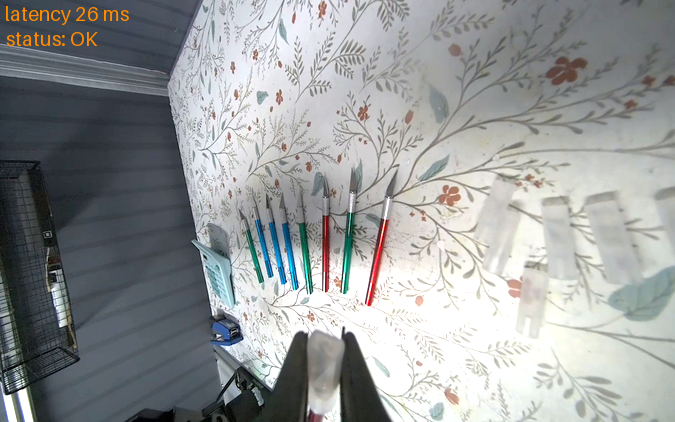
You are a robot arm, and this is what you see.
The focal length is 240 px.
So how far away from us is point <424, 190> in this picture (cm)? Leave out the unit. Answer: 20.4
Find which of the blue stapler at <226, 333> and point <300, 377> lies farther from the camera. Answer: blue stapler at <226, 333>
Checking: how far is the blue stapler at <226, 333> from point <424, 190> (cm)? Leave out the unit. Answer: 54.8
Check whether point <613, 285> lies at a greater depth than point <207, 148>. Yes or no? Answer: No
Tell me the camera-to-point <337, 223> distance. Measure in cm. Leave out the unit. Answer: 28.0
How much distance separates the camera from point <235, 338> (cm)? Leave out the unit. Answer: 54.3
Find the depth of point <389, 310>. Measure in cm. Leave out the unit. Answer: 25.0
